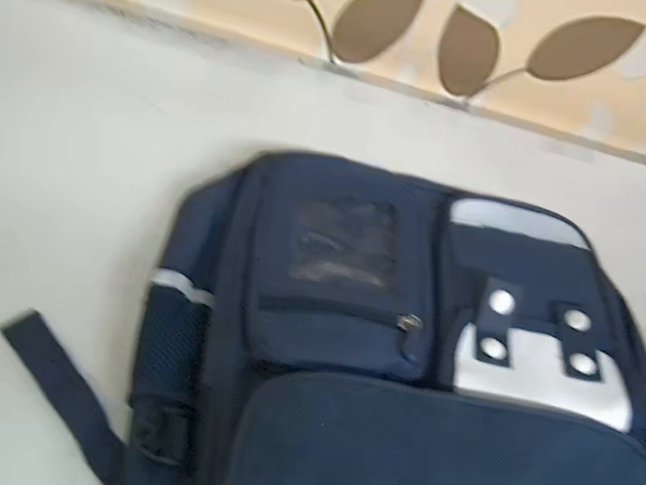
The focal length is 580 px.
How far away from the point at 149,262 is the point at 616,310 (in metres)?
0.346

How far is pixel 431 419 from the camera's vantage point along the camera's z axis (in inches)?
13.20

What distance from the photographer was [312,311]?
383 millimetres

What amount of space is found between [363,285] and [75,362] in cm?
19.7

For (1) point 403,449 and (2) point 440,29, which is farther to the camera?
(2) point 440,29

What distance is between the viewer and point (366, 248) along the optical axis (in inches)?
16.42

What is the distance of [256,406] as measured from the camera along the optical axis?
1.065ft

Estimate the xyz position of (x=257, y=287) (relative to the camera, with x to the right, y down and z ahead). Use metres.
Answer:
(-0.044, 0.031, 0.398)

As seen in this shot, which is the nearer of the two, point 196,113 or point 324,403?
point 324,403

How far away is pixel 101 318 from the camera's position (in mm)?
400

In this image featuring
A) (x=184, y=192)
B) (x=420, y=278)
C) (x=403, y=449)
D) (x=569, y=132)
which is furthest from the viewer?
(x=569, y=132)

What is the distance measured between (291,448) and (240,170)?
252 millimetres

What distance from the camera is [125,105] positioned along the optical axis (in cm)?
51.0

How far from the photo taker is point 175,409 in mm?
369

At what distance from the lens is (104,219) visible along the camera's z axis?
0.444 m

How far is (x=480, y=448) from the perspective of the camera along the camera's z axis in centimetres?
32.8

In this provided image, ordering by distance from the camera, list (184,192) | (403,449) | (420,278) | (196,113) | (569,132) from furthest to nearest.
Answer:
(569,132), (196,113), (184,192), (420,278), (403,449)

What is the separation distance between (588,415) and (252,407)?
0.210 metres

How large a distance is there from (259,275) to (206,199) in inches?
3.68

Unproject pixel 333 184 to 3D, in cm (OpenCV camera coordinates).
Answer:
(0.9, -3.8, 45.1)

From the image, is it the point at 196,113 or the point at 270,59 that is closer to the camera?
the point at 196,113

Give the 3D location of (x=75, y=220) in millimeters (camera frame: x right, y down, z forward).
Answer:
(-180, -11, 436)

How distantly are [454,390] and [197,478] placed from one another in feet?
0.548
